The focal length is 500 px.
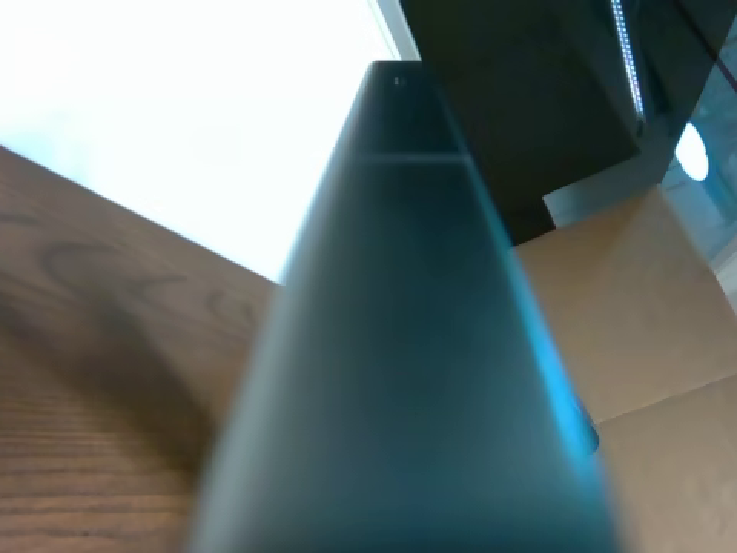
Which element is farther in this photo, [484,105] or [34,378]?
[484,105]

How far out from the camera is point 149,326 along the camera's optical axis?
0.579 metres

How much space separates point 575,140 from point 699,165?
2.706 m

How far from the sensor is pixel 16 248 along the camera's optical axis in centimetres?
45.7

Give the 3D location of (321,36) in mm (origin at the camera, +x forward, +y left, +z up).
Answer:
(492, 45, 235)

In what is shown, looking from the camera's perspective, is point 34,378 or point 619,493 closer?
point 34,378

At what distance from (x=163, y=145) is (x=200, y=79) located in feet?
0.324

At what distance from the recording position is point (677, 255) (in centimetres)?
96.4

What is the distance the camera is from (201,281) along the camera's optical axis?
28.32 inches

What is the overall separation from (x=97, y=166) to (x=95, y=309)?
153 mm

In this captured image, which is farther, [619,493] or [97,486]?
[619,493]

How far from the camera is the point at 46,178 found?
0.524 metres

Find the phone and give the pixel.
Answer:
(409, 354)

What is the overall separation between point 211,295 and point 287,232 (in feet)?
0.519

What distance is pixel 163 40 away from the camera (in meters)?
0.434

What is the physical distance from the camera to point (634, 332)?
3.142ft

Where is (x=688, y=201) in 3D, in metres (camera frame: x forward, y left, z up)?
(3.116, -2.121, 0.494)

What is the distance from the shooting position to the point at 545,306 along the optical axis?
1045 millimetres
